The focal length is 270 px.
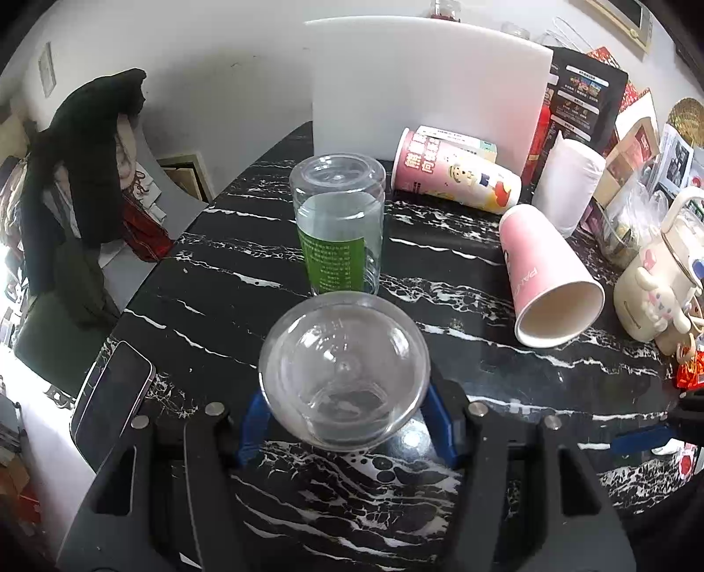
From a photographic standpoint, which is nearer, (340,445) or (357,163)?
(340,445)

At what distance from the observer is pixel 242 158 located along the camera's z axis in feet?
2.591

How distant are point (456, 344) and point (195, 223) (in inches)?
15.06

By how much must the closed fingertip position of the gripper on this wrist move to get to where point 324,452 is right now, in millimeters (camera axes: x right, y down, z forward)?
(-17, 93, 43)

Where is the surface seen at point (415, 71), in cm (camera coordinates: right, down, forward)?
(9.9, -30.8, 29.7)

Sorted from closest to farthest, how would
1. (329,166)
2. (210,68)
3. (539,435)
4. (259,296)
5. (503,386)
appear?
(539,435), (329,166), (503,386), (259,296), (210,68)

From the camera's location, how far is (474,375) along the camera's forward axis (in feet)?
0.672

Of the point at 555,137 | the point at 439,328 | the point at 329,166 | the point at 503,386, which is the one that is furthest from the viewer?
the point at 555,137

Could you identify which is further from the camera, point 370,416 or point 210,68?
point 210,68

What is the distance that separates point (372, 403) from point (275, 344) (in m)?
0.040

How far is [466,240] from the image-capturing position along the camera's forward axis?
307mm

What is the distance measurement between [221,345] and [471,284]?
0.259 metres

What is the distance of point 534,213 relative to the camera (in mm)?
240

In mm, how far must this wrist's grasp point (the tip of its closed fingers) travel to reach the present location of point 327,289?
86

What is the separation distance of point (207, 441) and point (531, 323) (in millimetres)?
261

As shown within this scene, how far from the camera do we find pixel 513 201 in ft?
0.970

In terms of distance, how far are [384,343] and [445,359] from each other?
0.494 ft

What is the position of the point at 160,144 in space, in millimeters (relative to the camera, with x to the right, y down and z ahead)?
(-767, -563, 808)

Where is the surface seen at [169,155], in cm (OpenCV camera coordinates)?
(-73.1, -51.8, 84.4)

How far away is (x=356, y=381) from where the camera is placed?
0.084m

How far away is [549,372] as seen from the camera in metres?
0.195

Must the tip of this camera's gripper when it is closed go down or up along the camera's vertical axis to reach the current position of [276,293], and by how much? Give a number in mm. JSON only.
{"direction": "up", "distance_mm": 23}

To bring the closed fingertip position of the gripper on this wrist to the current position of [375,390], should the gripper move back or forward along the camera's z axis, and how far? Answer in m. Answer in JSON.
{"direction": "back", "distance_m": 0.048}

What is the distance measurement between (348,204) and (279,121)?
2.240 feet

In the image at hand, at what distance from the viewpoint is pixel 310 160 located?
16.1cm

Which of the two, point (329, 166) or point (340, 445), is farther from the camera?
point (329, 166)

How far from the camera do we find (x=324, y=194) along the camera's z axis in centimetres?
14.6
